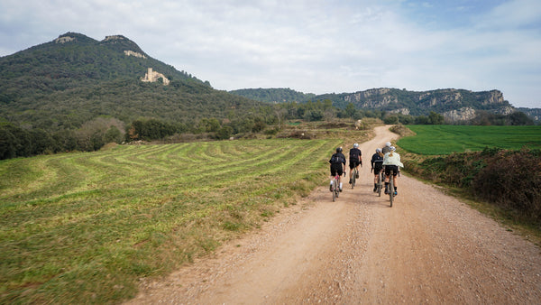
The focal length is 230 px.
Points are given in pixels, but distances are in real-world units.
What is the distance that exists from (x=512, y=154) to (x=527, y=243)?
8606 mm

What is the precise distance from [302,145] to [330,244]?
118 feet

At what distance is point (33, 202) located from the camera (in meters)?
9.34

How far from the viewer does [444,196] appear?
1192 cm

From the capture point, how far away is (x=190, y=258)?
17.7 feet

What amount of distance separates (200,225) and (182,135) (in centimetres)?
7811

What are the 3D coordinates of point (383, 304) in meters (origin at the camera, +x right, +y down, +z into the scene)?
(1.88, 2.53, 3.87)

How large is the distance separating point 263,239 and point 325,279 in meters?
2.37

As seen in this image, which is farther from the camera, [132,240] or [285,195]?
[285,195]

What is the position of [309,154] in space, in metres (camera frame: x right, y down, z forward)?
(5.04, 0.29, 29.89)

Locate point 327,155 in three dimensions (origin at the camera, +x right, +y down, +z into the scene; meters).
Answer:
(6.80, 0.37, 27.62)

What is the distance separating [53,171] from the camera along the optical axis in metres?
18.4

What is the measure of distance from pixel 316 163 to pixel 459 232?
14.8 metres

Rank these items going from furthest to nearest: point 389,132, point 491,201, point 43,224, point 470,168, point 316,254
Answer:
point 389,132 > point 470,168 > point 491,201 > point 43,224 > point 316,254

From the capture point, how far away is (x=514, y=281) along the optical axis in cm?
445

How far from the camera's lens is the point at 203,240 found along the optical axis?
20.2 ft

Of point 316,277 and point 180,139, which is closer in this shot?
point 316,277

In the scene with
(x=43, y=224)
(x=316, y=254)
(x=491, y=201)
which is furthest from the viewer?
(x=491, y=201)

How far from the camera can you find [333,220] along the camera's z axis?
8.12 meters

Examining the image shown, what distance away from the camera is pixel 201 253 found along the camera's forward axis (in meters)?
5.70

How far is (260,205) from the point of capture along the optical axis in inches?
359

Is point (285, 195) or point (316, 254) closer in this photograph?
point (316, 254)

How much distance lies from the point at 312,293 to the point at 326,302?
0.32 m
